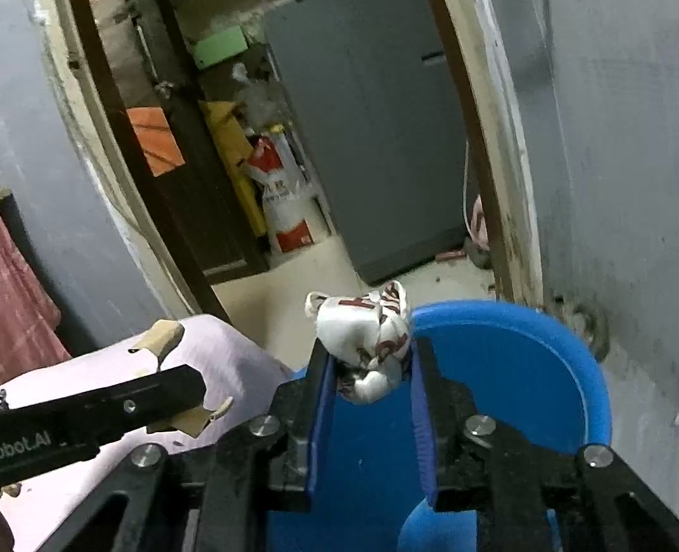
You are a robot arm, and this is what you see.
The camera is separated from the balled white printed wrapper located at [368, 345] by 11 centimetres.
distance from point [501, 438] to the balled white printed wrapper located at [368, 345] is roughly 5 centimetres
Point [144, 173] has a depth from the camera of 70 centimetres.
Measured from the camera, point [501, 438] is 7 centimetres away.
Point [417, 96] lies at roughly 94 centimetres from the camera.
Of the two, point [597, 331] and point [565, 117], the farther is point [597, 331].
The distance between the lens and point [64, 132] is 54 centimetres.
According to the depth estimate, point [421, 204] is 108 centimetres from the camera.
